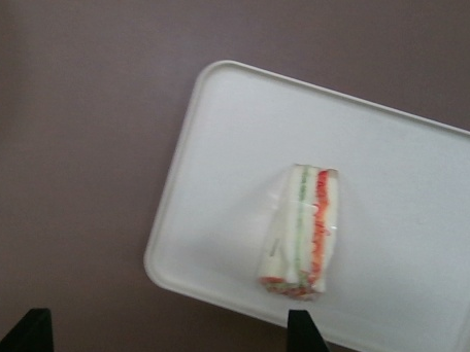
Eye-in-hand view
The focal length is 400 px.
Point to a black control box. not found
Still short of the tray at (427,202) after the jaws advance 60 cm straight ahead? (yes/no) no
